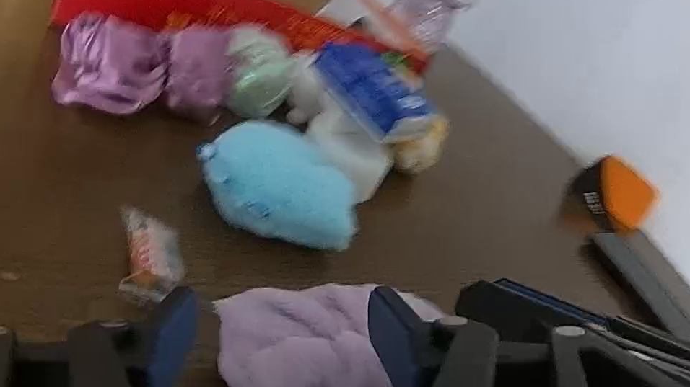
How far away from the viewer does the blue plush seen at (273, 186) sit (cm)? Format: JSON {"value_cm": 26.9}
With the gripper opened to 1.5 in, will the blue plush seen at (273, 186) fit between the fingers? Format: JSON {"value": false}
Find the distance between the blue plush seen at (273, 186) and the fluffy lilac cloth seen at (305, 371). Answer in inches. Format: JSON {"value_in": 4.7}
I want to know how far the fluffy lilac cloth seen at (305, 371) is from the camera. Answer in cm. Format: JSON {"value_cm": 16.4}
